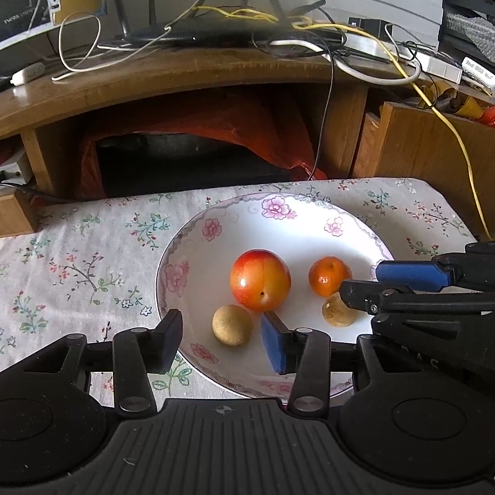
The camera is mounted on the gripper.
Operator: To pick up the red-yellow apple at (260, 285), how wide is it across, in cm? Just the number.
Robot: 4.3
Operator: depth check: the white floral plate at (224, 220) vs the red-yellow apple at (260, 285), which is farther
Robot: white floral plate
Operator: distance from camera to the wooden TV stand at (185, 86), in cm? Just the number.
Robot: 25.5
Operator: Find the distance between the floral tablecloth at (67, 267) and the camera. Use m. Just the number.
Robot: 0.257
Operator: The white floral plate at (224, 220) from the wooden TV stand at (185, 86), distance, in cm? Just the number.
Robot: 13.9
